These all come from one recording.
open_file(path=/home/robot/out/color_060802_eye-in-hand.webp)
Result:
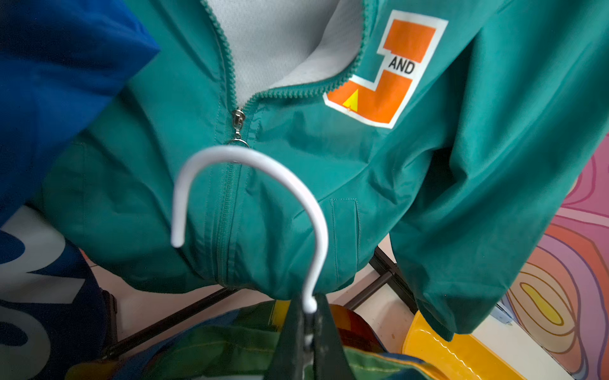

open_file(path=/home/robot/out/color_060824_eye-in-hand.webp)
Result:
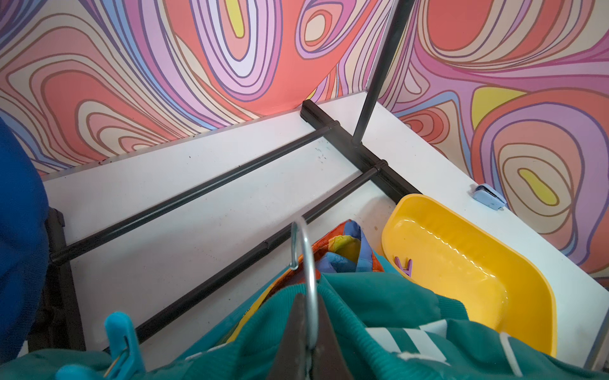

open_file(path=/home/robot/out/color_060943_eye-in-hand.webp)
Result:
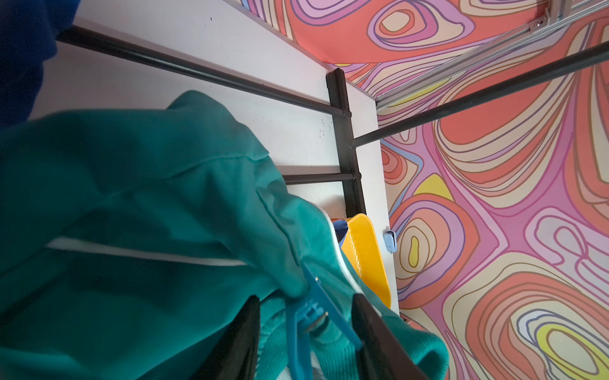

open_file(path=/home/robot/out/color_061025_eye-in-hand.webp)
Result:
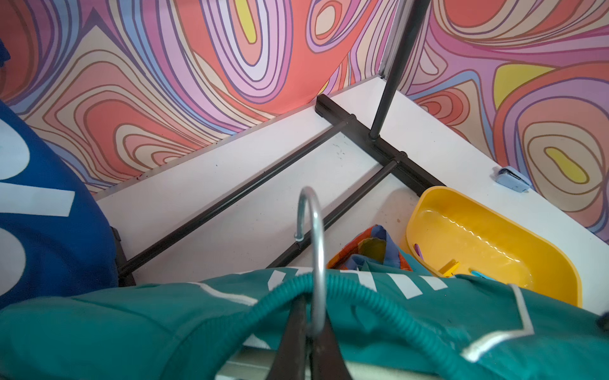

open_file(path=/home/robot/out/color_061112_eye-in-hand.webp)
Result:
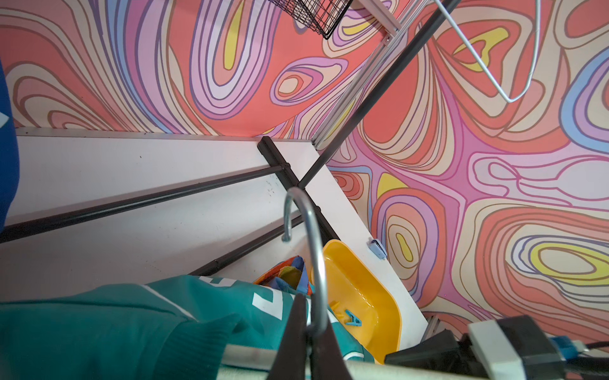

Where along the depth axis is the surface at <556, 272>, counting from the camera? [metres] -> It's 0.491 m away.
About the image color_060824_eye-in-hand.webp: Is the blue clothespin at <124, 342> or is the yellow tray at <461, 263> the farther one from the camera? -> The yellow tray.
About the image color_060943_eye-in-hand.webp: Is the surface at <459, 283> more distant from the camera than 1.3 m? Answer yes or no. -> no
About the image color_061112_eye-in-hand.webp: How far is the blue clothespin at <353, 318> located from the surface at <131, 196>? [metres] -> Roughly 0.522 m in a straight line.
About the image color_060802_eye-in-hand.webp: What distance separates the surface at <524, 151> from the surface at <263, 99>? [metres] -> My estimate is 0.175 m.
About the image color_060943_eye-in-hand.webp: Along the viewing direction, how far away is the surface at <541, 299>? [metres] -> 0.493 m.
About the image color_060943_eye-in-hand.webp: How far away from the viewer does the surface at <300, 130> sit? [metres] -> Roughly 0.482 m from the viewpoint.
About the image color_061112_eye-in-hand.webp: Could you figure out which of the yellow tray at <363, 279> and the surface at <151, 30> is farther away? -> The yellow tray at <363, 279>, it's more distant.
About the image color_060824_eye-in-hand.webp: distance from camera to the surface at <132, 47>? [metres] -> It's 0.377 m away.
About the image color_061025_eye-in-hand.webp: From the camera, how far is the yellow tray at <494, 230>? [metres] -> I'd estimate 0.391 m.
